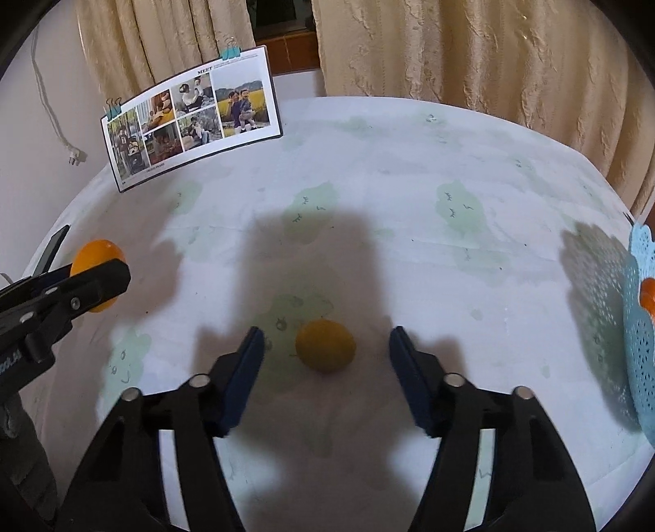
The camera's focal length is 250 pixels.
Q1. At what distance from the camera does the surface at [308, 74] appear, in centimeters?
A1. 54.1 cm.

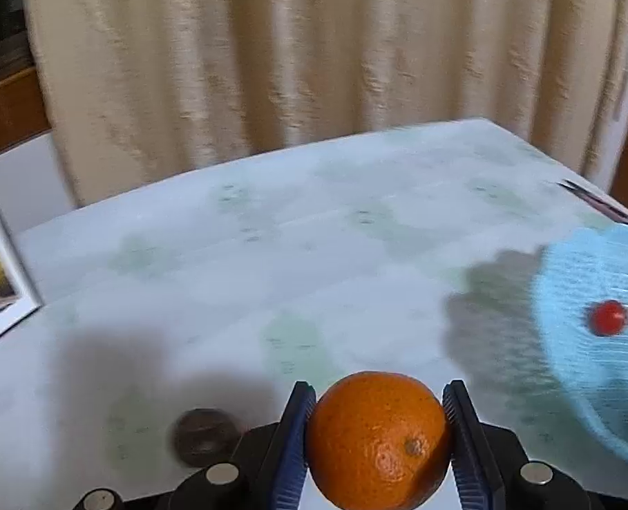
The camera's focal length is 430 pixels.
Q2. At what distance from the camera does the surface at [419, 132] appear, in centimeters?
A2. 52.0 cm.

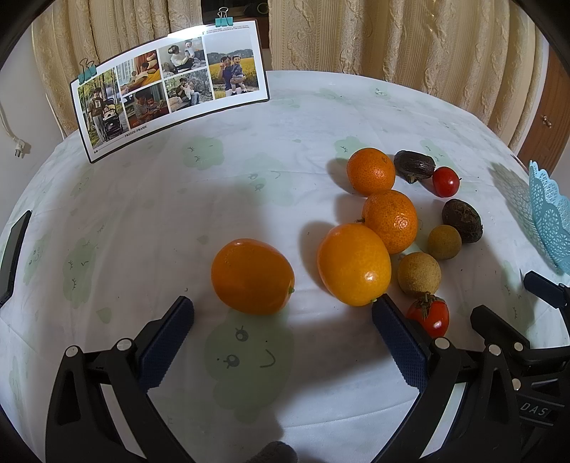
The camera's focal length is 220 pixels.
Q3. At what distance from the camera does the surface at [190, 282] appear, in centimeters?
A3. 12.0 cm.

